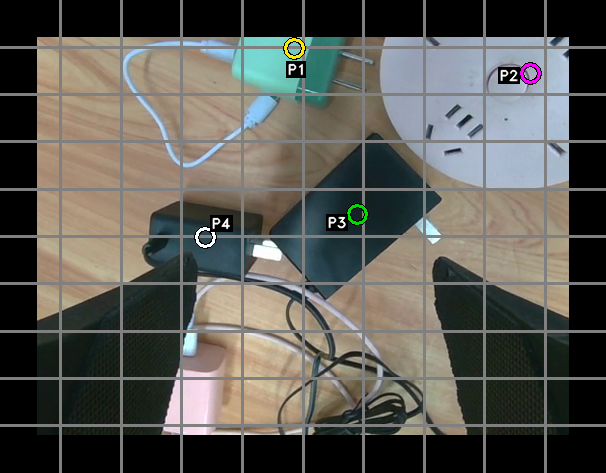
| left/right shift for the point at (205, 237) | 5.2 centimetres to the left. |
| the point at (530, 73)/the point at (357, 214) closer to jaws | The point at (357, 214). |
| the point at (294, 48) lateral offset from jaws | 1.0 centimetres to the left. |
